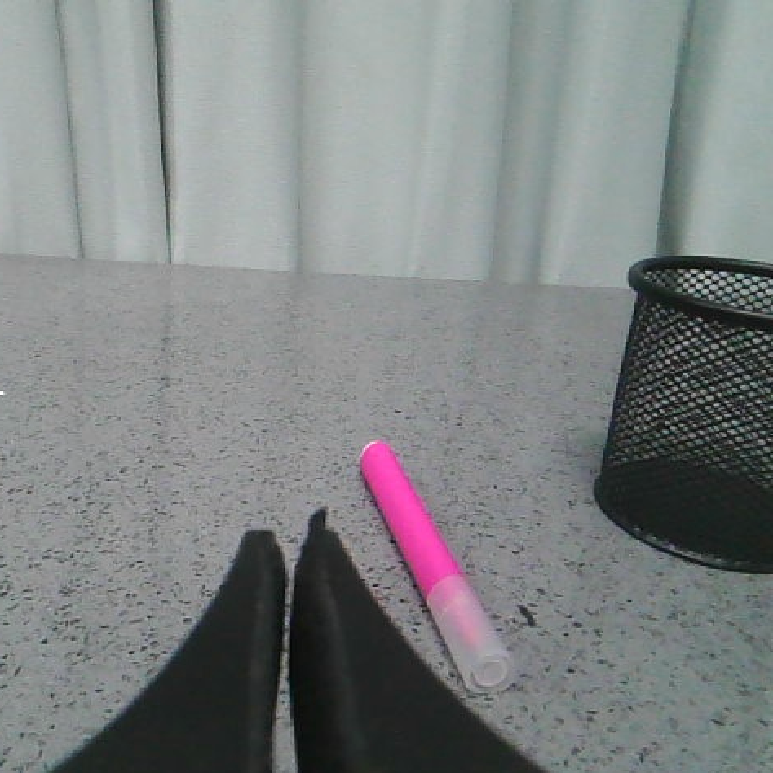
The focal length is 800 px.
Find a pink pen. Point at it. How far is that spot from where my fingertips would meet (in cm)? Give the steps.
Where the fingertips would meet: at (288, 587), depth ≈ 11.6 cm
Pink pen: at (480, 656), depth ≈ 23.0 cm
Forward = object depth − fingertip depth = 23.0 − 11.6 = 11.4 cm
Right of the fingertips ≈ 5.4 cm
Down from the fingertips ≈ 5.2 cm
Straight-line distance = √(forward² + right² + down²) = √(11.4² + 5.4² + 5.2²) = 13.6 cm
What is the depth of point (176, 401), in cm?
40.5
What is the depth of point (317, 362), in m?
0.469
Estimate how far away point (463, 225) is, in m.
0.647
